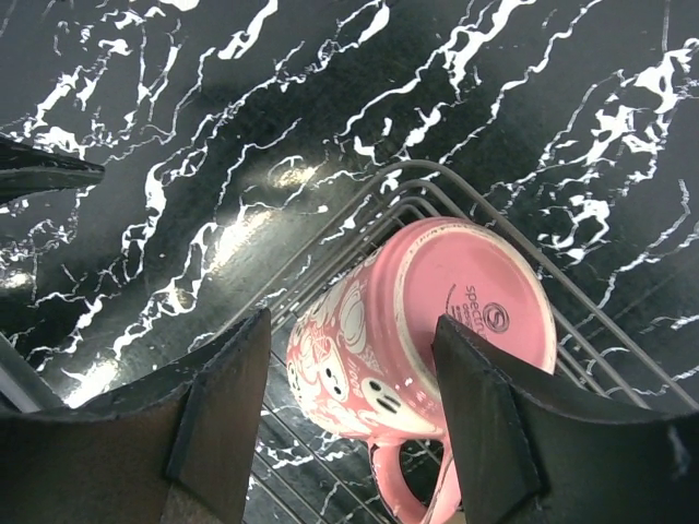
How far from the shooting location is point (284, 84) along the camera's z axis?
28.2 cm

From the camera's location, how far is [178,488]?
7.3 cm

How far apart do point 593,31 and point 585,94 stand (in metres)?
0.037

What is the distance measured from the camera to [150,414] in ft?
0.217

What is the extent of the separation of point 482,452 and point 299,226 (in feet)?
0.729

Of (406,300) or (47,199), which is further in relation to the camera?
(47,199)

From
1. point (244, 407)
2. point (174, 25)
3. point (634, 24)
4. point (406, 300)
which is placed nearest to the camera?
point (244, 407)

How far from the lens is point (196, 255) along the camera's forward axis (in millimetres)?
306

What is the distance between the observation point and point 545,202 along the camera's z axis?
10.70 inches

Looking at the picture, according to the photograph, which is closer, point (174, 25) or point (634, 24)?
point (634, 24)

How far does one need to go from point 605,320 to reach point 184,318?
290 millimetres

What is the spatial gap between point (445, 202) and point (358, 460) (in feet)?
0.636

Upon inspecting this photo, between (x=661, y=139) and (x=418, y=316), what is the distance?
0.728 ft

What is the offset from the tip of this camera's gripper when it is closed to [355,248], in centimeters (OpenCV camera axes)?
(0.3, -3.2, 14.1)

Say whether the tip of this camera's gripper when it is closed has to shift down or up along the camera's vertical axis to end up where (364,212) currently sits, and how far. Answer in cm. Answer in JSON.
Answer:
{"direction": "up", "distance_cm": 5.6}

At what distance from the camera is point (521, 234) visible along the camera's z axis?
276mm

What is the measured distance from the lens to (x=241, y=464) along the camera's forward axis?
112mm

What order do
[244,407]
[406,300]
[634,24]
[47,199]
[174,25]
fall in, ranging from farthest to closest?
1. [47,199]
2. [174,25]
3. [634,24]
4. [406,300]
5. [244,407]

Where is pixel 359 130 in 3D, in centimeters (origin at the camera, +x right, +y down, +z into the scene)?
(0.4, -8.9, 28.0)

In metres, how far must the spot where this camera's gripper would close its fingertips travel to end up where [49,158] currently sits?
0.137

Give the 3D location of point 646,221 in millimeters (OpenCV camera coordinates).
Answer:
(183, -29, 266)

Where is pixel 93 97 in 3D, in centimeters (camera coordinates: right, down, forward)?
(-18.5, -12.0, 30.0)

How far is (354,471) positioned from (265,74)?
0.285 meters

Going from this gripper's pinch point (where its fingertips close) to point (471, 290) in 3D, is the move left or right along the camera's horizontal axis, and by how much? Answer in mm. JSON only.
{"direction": "right", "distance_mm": 45}

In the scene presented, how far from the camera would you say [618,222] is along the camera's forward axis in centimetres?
26.8

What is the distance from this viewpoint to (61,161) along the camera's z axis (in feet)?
0.574
